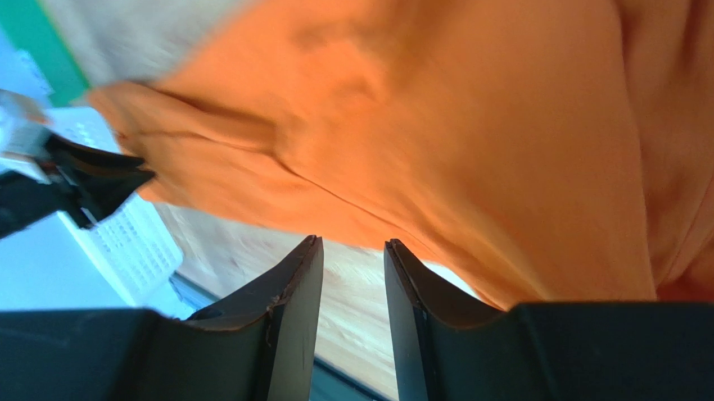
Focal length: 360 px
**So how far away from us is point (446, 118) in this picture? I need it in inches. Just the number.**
6.9

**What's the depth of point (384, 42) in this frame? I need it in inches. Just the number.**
6.8

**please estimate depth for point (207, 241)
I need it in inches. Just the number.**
19.8

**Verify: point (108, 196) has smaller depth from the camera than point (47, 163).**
no

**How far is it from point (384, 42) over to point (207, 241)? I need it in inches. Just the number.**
16.5

